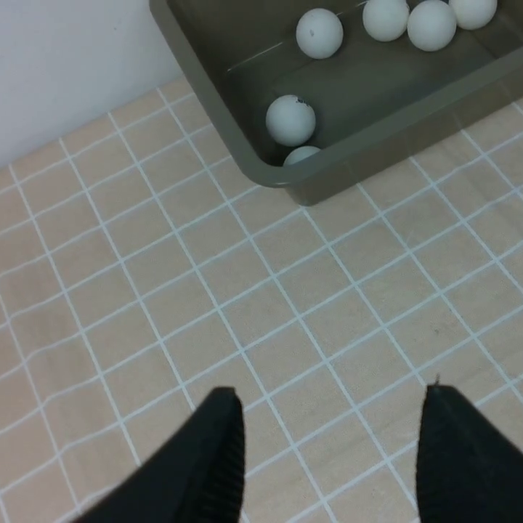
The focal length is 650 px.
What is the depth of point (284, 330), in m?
0.47
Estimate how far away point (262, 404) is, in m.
0.45
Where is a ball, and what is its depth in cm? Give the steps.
Location: (431, 24)
Endpoints: (407, 25), (456, 25)
Span in the image = 456 − 407 = 49 px
True span ≈ 4.0 cm
Depth = focal length × true span / span in the image = 650 × 4.0 / 49 = 53.1 cm
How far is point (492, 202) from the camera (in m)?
0.50
